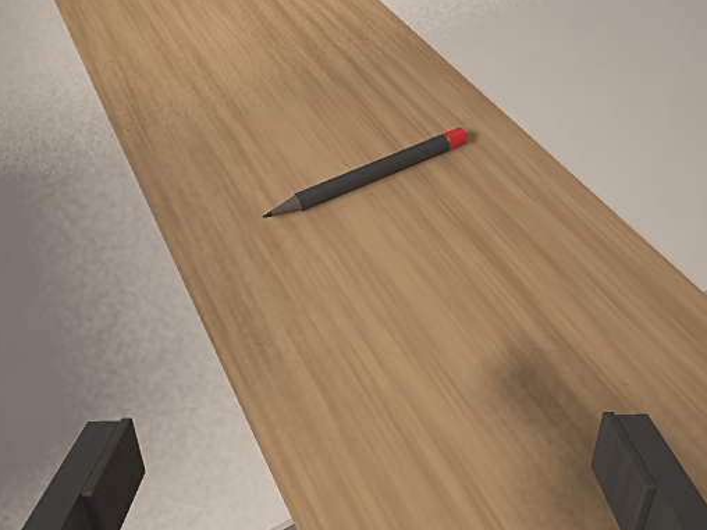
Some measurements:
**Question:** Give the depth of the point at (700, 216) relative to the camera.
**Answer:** 30.6 centimetres

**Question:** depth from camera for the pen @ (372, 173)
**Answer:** 32.8 centimetres

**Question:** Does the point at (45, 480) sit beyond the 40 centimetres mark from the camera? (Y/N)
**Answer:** N

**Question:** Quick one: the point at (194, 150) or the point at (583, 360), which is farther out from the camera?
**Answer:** the point at (194, 150)

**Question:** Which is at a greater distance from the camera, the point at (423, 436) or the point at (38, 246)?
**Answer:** the point at (38, 246)

